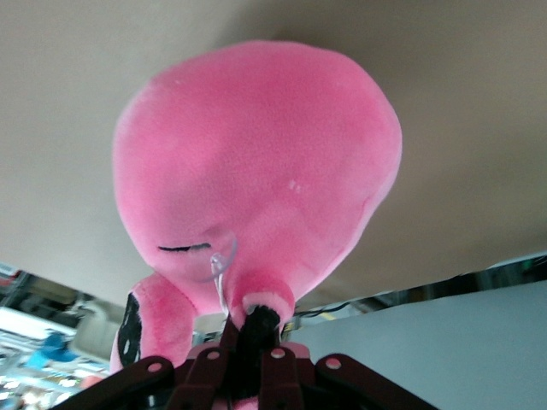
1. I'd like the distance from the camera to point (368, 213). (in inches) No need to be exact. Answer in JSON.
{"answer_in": 8}
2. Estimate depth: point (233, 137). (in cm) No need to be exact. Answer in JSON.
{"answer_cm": 16}
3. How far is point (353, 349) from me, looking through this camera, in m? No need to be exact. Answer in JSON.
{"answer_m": 1.61}
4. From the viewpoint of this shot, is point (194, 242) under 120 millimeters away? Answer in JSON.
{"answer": false}
